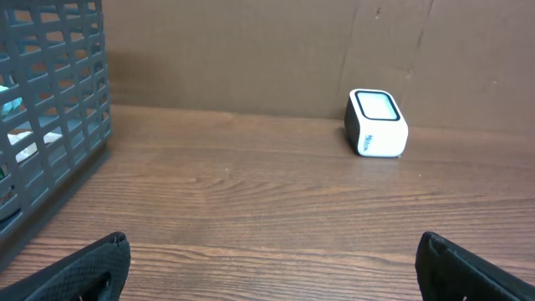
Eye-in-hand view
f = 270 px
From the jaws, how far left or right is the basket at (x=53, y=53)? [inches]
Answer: 8.2 in left
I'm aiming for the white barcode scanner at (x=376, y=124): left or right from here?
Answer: right
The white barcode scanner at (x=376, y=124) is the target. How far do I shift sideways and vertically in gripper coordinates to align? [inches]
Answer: 7.3 in right and 3.7 in down
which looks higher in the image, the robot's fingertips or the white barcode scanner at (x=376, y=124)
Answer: the white barcode scanner at (x=376, y=124)
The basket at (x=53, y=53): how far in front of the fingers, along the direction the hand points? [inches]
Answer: 8.1 in
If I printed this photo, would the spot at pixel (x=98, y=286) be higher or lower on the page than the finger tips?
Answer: lower
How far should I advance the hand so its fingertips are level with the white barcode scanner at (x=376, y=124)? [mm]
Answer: 368 mm
